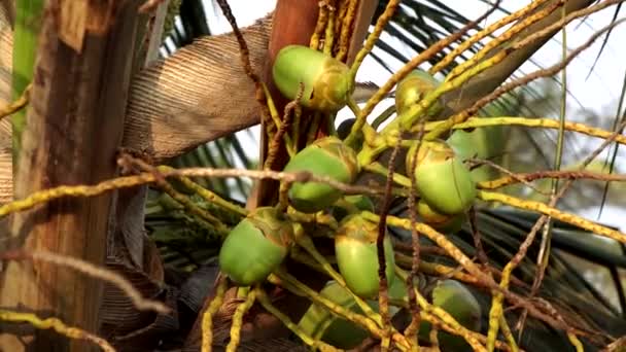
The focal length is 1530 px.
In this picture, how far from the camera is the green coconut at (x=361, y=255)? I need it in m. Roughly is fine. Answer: 2.0 metres.
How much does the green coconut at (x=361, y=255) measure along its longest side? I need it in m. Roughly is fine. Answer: 0.1 metres.
